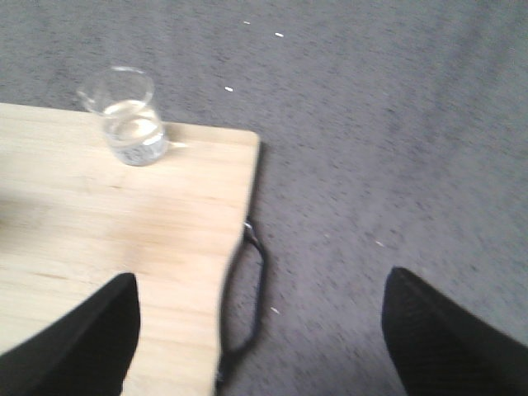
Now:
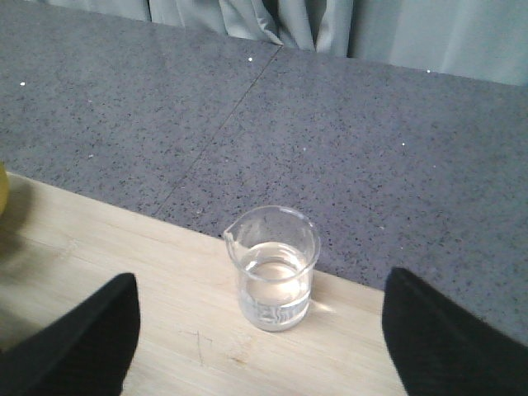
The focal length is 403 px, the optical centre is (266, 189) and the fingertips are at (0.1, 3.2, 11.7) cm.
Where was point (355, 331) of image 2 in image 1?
[203, 155]
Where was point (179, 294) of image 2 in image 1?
[64, 155]
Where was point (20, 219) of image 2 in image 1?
out of view
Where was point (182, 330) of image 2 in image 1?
[71, 176]
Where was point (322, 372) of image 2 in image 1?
[178, 182]
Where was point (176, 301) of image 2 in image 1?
[62, 159]
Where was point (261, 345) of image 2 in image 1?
[133, 175]
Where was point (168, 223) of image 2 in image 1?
[47, 108]
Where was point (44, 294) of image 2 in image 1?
out of view
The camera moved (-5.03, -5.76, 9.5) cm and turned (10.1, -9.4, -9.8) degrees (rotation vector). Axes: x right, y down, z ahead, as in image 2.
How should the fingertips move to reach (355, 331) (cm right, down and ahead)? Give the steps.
Same point in image 1: (203, 155)
Lens distortion: small
With the camera's turn undone = (203, 155) rotated by (-10.1, 9.4, 9.8) degrees = (270, 222)
Shift in y = 222 − 331 = -109 px
Pixels from centre = 222 − 189 = 33 px
Depth = (focal length × move down − pixels from centre × move ahead) ÷ shift = (403 × (-5.76) − 33 × 9.5) ÷ (-109) = (-2321.28 − 313.5) ÷ (-109) = -2634.78 ÷ (-109) = 24.2 cm
Right of the camera = (x − centre x) × depth ÷ focal length = (355 − 266) × 24.2 ÷ 403 = 5.3 cm
Down from the camera = (y − centre y) × depth ÷ focal length = (331 − 189) × 24.2 ÷ 403 = 8.5 cm
Offset = (right, down, depth) − fingertips = (5.3, 8.5, 24.2) − (0.1, 3.2, 11.7) = (5.2, 5.3, 12.5) cm
Between the fingers? no
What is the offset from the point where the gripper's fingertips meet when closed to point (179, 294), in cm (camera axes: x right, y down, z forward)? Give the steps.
Same point in image 1: (64, 155)
Lens distortion: small
With the camera's turn undone = (64, 155) rotated by (-10.1, 9.4, 9.8) degrees = (144, 200)
Shift in y = 200 − 294 = -94 px
Pixels from centre = 200 − 189 = 11 px
Depth = (focal length × move down − pixels from centre × move ahead) ÷ shift = (403 × (-5.76) − 11 × 9.5) ÷ (-94) = (-2321.28 − 104.5) ÷ (-94) = -2425.78 ÷ (-94) = 25.8 cm
Right of the camera = (x − centre x) × depth ÷ focal length = (179 − 266) × 25.8 ÷ 403 = -5.6 cm
Down from the camera = (y − centre y) × depth ÷ focal length = (294 − 189) × 25.8 ÷ 403 = 6.7 cm
Offset = (right, down, depth) − fingertips = (-5.6, 6.7, 25.8) − (0.1, 3.2, 11.7) = (-5.7, 3.5, 14.1) cm
Between the fingers? no
